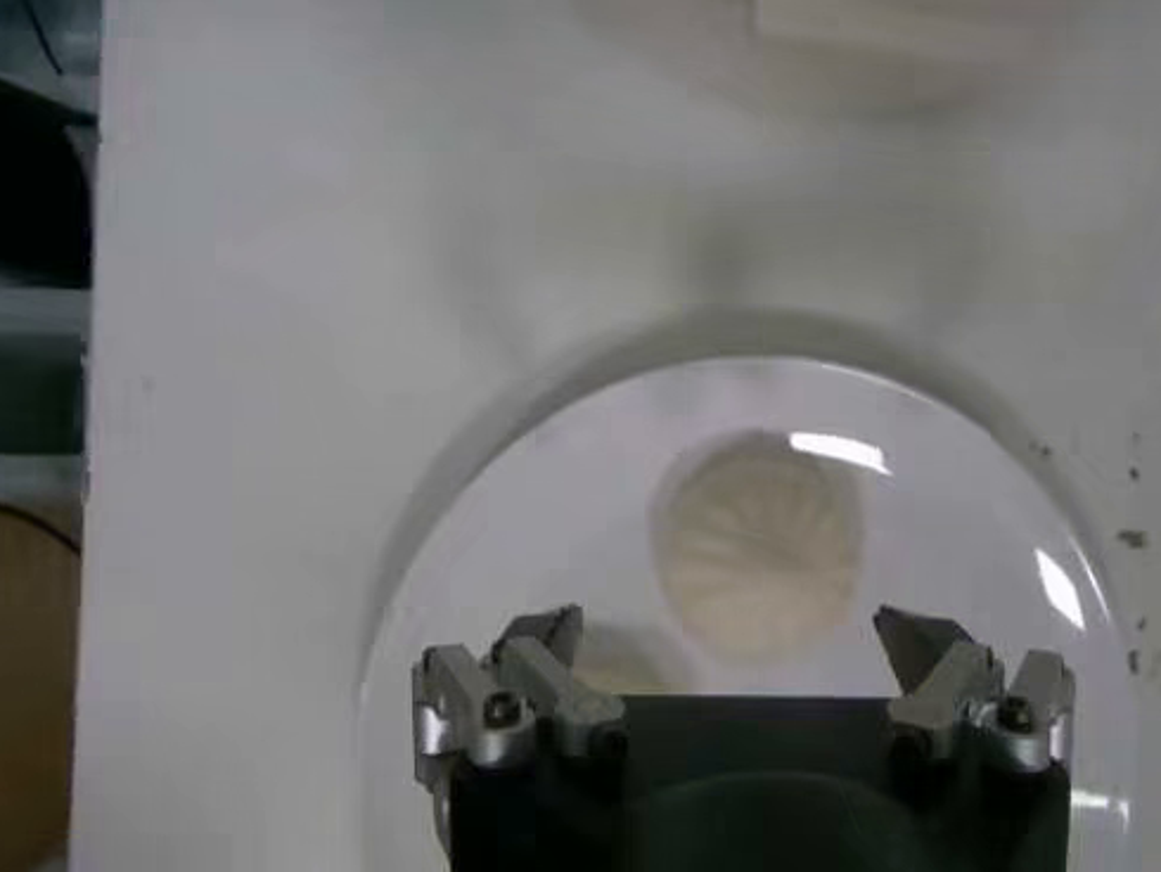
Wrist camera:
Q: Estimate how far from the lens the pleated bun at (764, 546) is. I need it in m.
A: The pleated bun at (764, 546) sits about 0.328 meters away.
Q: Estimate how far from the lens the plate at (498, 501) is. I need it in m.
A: The plate at (498, 501) sits about 0.301 meters away.
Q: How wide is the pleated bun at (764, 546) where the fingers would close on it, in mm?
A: Around 90 millimeters, I'd say.
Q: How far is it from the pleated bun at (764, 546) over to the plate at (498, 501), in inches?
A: Approximately 4.4 inches.
